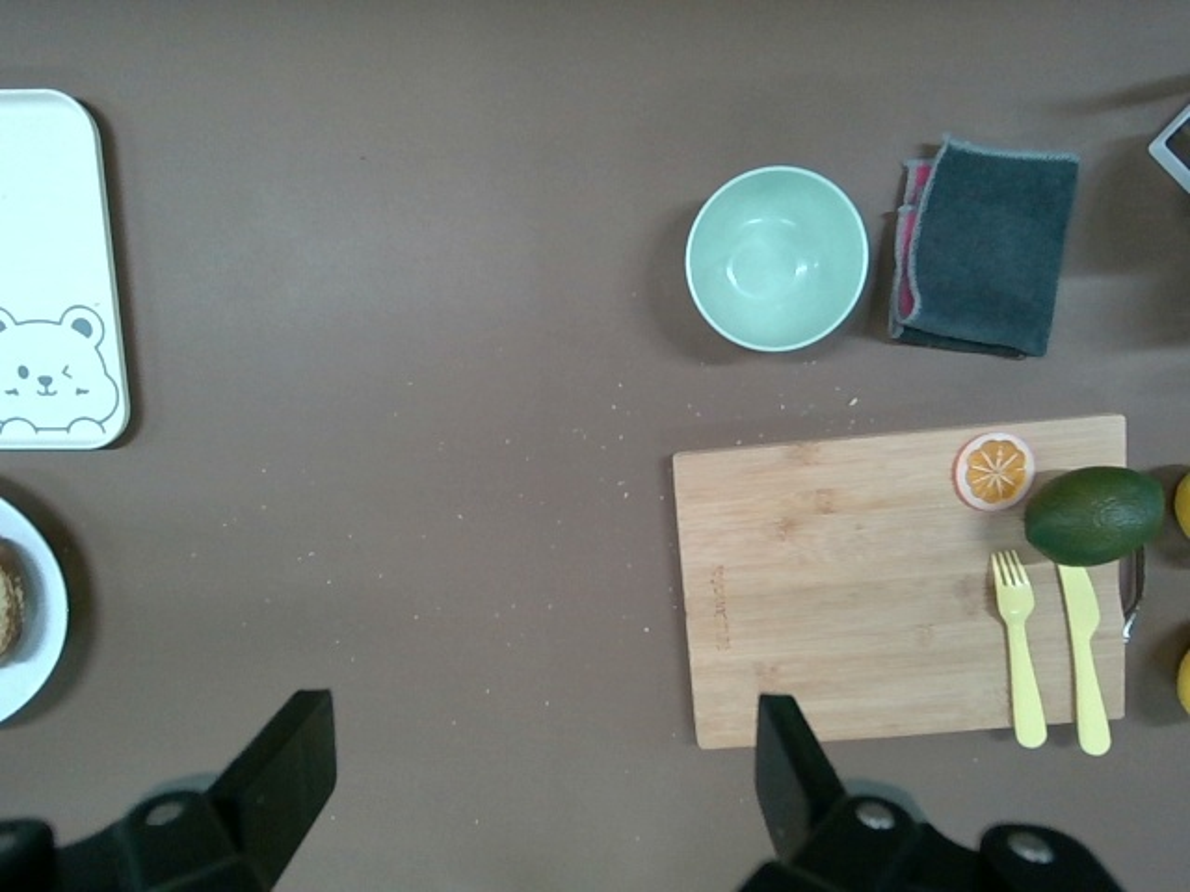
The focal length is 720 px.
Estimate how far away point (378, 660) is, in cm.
59.0
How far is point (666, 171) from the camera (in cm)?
52.4
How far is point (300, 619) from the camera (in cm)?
58.9
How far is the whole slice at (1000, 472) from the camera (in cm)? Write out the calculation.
Real size ≈ 5.8 cm
Edge pixels: (954, 472), (1034, 472)
Apparent size = 1034 - 954 = 80 px
Depth = focal length * real size / apparent size = 720 * 5.8 / 80 = 52.2 cm
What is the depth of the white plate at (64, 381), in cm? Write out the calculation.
Real size ≈ 26.8 cm
Edge pixels: (64, 95), (64, 448)
Apparent size = 448 - 95 = 353 px
Depth = focal length * real size / apparent size = 720 * 26.8 / 353 = 54.7 cm
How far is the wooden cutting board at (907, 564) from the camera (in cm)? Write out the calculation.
Real size ≈ 23.6 cm
Edge pixels: (898, 435), (920, 733)
Apparent size = sqrt((920 - 898)^2 + (733 - 435)^2) = 299 px
Depth = focal length * real size / apparent size = 720 * 23.6 / 299 = 56.8 cm
